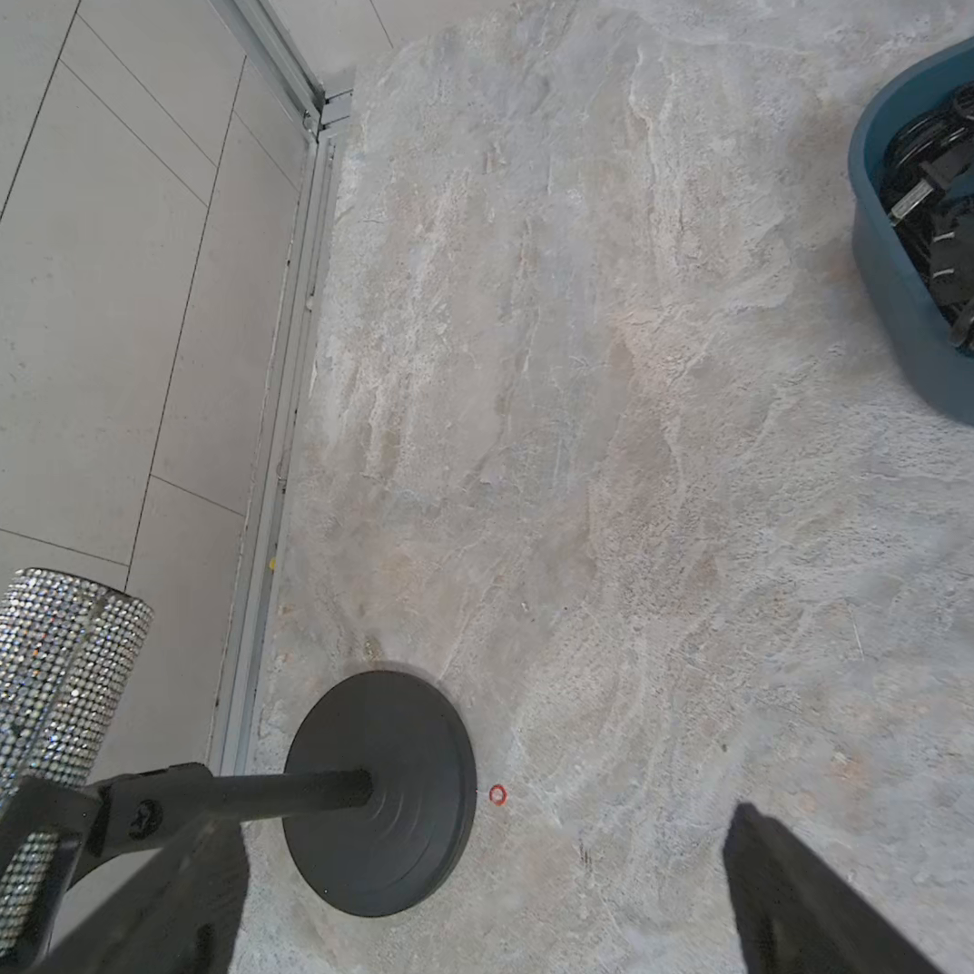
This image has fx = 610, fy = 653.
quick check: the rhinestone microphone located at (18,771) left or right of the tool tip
Left for the rhinestone microphone located at (18,771).
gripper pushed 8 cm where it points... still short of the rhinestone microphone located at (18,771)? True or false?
false
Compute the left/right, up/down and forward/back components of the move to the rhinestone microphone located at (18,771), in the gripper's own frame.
Move 11.4 cm to the left, 3.6 cm down and 4.2 cm forward.
